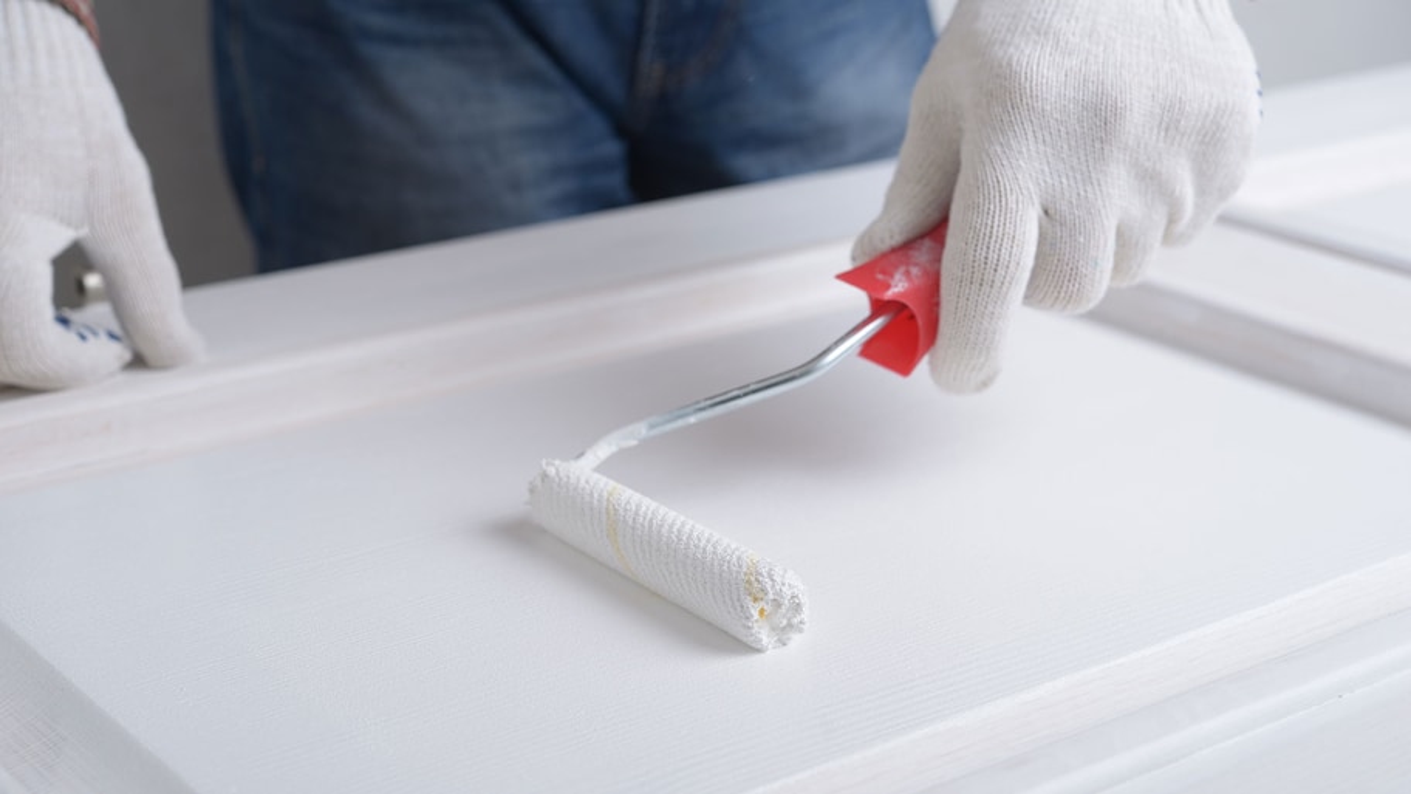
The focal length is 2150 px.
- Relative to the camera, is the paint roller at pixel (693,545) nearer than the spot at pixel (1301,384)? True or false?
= True
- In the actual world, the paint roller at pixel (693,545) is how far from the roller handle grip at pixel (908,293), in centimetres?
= 13.5
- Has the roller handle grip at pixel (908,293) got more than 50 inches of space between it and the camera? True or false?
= False
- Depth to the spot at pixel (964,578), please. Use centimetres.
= 68.3
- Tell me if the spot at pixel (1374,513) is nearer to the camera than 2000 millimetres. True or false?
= True
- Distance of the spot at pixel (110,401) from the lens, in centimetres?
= 78.7
